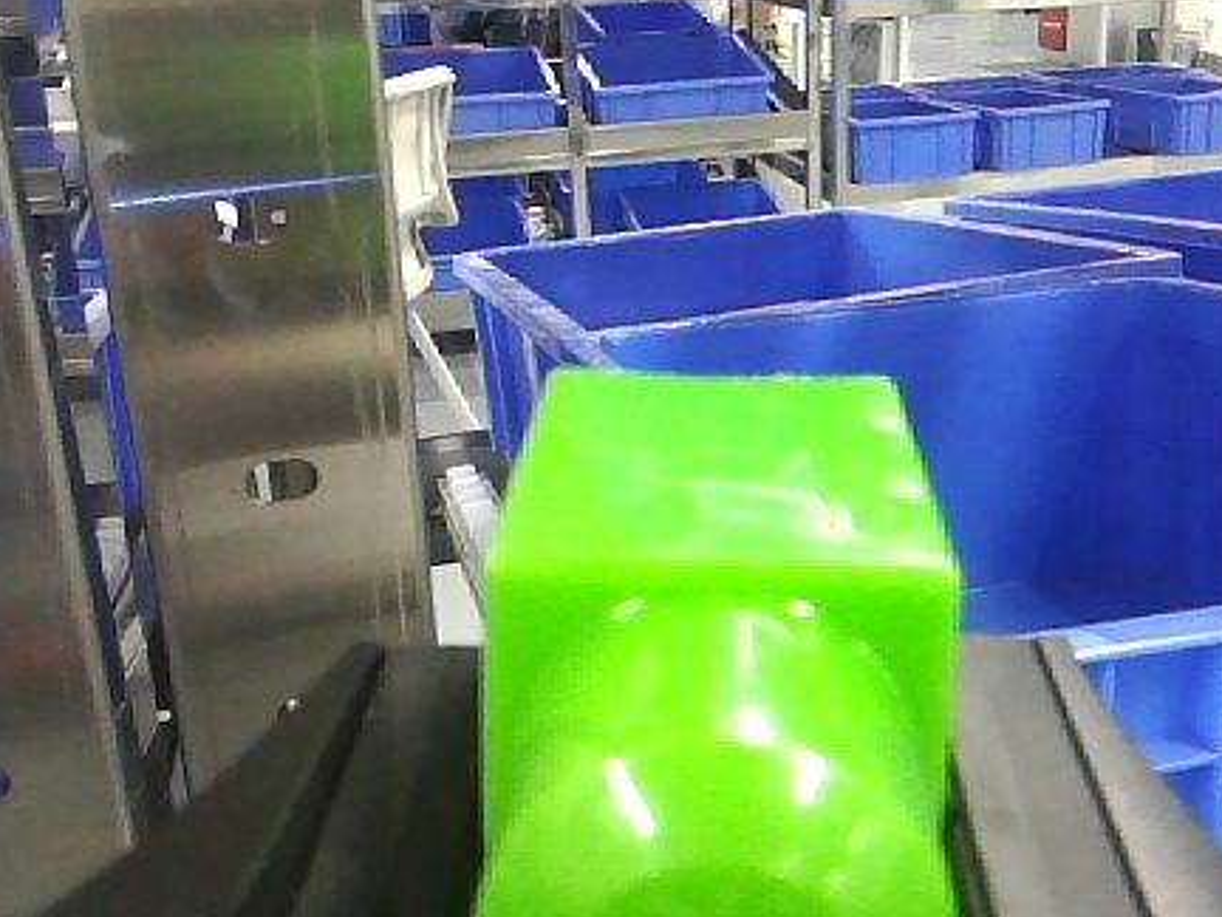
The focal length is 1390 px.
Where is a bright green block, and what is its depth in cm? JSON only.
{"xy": [717, 680], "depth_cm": 8.0}
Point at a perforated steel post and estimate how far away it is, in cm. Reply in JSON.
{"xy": [210, 199], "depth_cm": 23.4}
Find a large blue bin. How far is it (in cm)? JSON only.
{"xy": [1141, 454], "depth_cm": 73.4}
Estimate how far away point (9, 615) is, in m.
0.233
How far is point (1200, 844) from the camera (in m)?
0.086
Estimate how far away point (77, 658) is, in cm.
23.8
